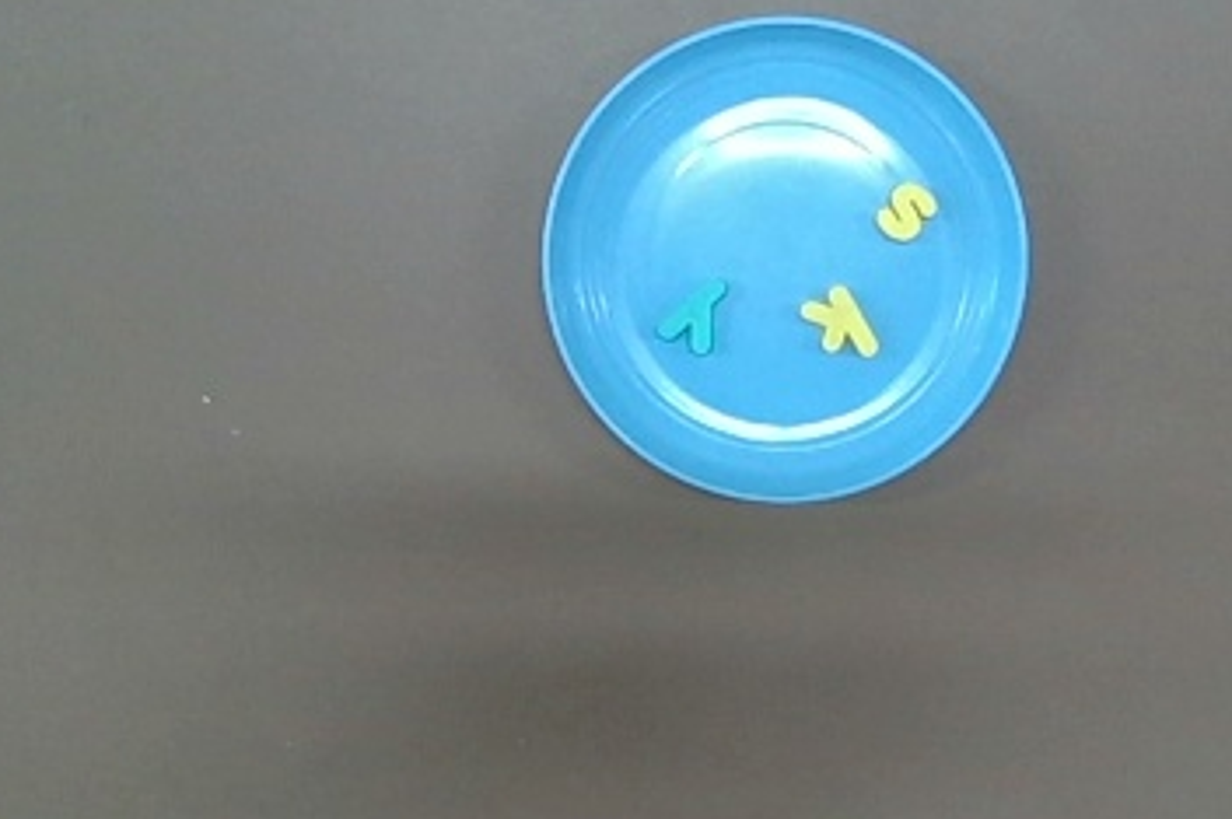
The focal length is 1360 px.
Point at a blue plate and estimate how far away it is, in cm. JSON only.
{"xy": [785, 250], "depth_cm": 56.9}
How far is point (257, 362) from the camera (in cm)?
57.3
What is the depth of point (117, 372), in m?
0.57
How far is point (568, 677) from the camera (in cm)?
59.6
